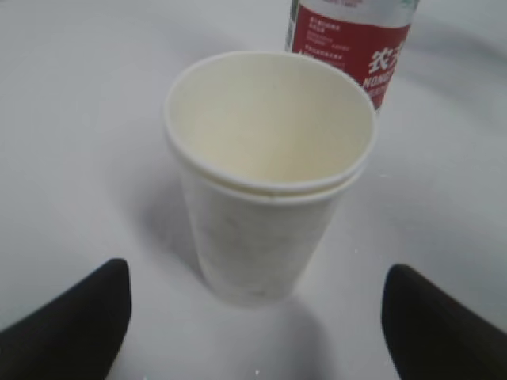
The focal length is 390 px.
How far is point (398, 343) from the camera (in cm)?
10.9
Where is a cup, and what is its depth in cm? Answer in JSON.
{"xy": [272, 131], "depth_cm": 16.4}
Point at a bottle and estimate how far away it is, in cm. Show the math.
Location: (358, 36)
Opposite edges: (289, 15), (398, 55)
Size in the image = √((398 − 289)² + (55 − 15)²) = 116 px
Actual size ≈ 5.6 cm
Depth = focal length × actual size / size in the image = 390 × 5.6 / 116 = 18.8 cm
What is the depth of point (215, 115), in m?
0.15
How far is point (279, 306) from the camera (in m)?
0.16
